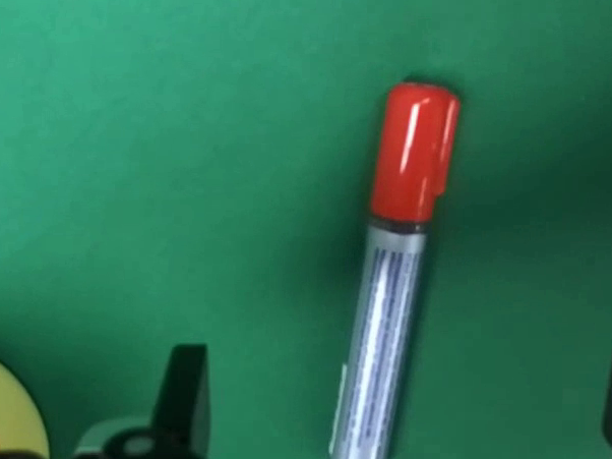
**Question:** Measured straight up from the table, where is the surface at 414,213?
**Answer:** 1.6 cm

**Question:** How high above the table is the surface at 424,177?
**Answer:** 1.5 cm

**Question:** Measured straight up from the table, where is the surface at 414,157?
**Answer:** 1.5 cm

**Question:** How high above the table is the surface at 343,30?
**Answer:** 0.0 cm

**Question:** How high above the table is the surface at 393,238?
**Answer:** 1.6 cm

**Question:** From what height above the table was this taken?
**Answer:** 21.7 cm

